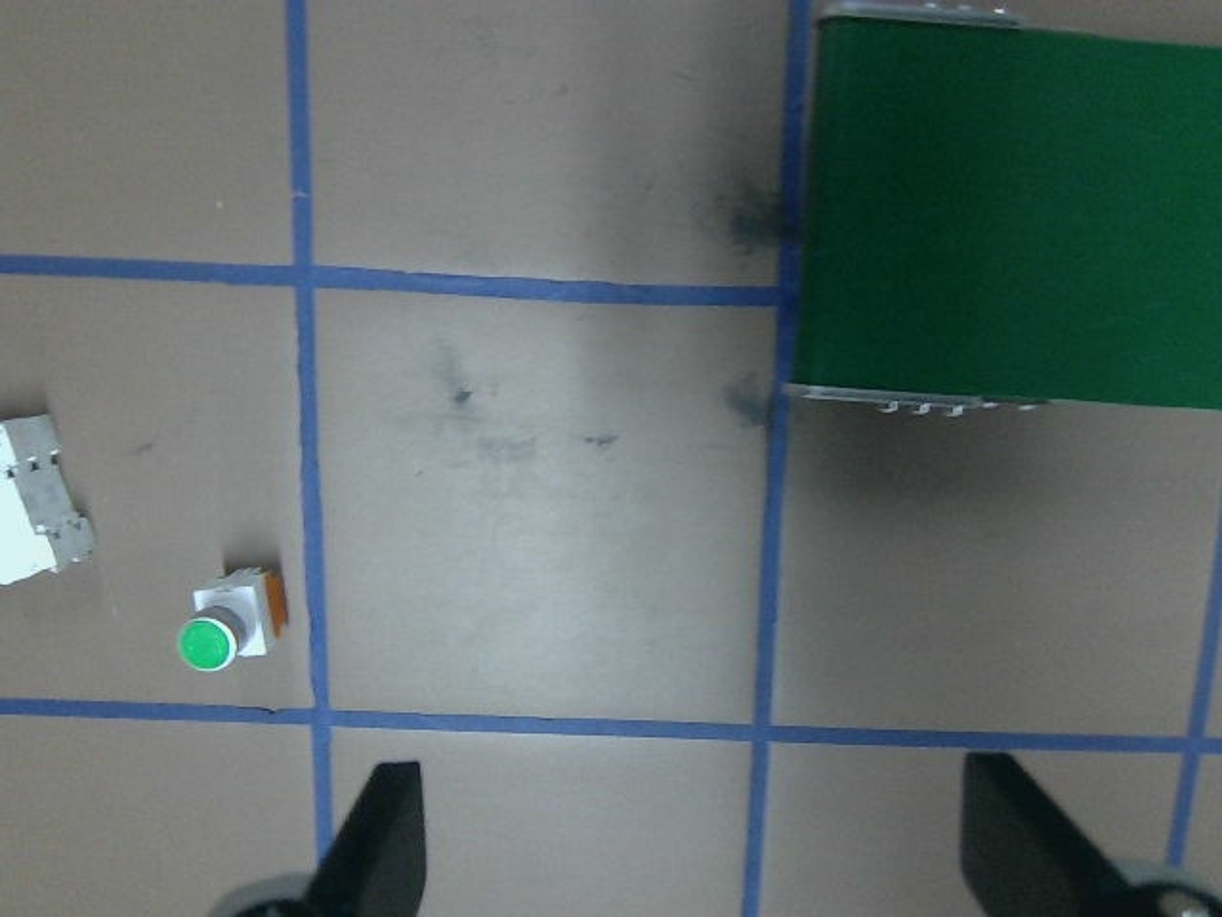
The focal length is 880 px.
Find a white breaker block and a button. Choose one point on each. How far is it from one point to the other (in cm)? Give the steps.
White breaker block: at (37, 522), depth ≈ 43.4 cm
Button: at (230, 621), depth ≈ 42.2 cm
Offset in the image plane ≈ 11.1 cm
Depth offset = 43.4 − 42.2 = 1.2 cm
Straight-line distance = √(offset in the image plane² + depth offset²) = √(11.1² + 1.2²) = 11.2 cm
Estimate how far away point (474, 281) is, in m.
0.444
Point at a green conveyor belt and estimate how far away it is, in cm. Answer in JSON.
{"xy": [1011, 211], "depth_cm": 37.2}
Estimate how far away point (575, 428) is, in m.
0.458
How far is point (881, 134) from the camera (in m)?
0.367
